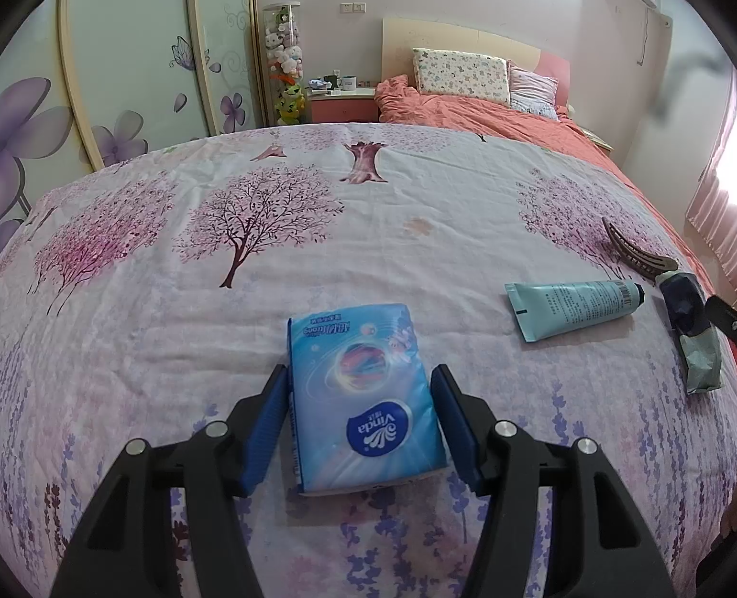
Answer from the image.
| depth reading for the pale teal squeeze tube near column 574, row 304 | 13.6 cm. |
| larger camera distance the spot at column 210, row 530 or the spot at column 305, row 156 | The spot at column 305, row 156. |
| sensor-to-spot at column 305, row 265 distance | 16.6 cm. |
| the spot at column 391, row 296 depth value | 15.3 cm. |
